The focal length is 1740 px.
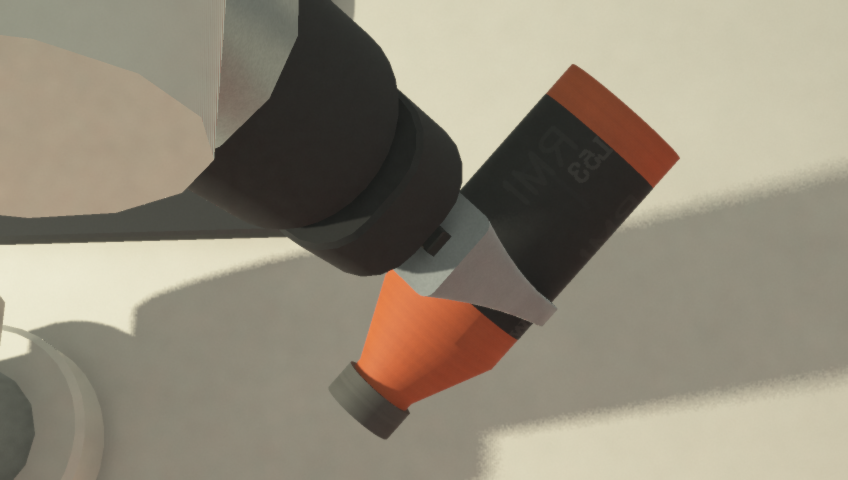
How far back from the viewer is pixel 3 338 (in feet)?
3.179

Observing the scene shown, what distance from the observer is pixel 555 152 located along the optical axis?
631 millimetres

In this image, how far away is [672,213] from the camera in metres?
0.946

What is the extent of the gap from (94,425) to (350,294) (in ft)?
0.519

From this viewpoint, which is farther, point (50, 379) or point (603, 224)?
point (50, 379)

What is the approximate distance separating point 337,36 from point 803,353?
0.501 metres

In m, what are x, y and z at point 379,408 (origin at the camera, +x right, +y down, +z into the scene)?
(-0.017, 0.063, 0.649)

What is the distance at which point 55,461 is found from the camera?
93.6 centimetres

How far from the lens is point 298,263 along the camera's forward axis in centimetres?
98.4

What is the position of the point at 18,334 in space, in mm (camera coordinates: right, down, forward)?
(-226, 53, 968)

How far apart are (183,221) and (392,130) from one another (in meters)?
0.515

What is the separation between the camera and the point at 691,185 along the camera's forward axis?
94.9cm

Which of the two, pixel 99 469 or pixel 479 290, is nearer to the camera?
pixel 479 290

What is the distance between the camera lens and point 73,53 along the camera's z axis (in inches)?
13.04

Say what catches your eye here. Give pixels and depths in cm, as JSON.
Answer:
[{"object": "bottle", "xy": [541, 226], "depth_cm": 63.0}]

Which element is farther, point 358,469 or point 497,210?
point 358,469

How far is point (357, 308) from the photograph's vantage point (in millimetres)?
967

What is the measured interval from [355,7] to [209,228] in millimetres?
161
